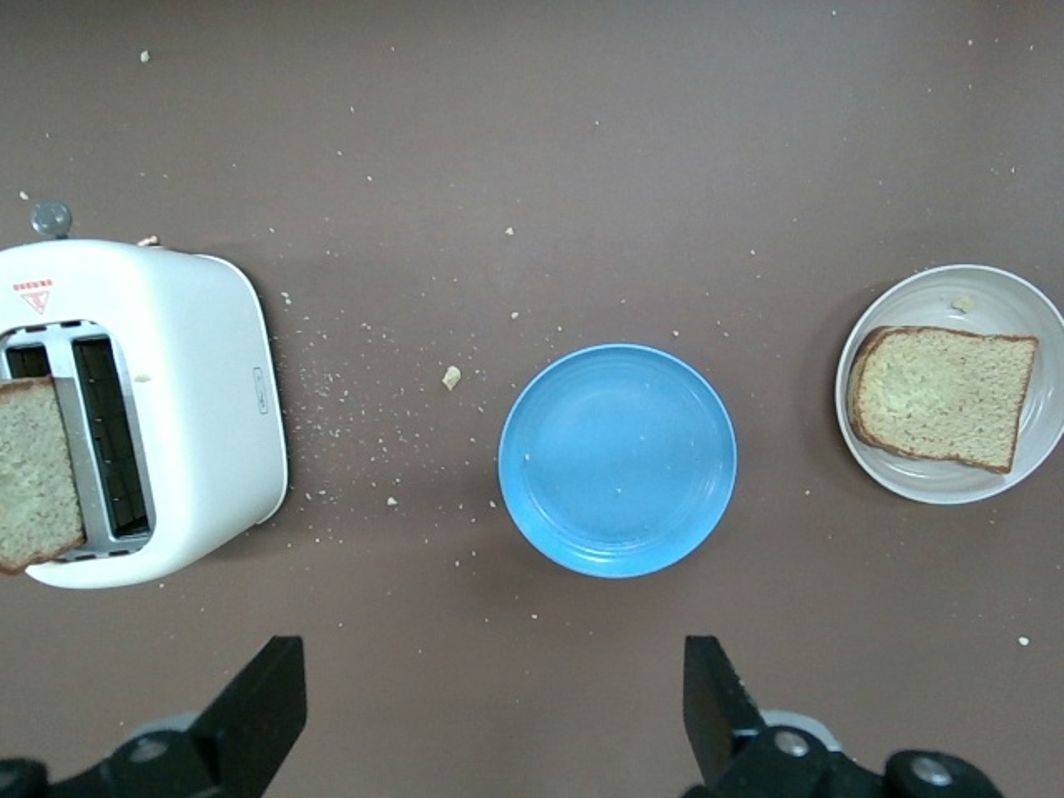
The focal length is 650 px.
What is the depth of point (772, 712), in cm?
55.3
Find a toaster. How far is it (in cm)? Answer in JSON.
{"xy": [150, 339], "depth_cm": 39.1}
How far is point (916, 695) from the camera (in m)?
0.579
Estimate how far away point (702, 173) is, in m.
0.527
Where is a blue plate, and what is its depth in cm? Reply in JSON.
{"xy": [619, 456], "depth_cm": 55.1}
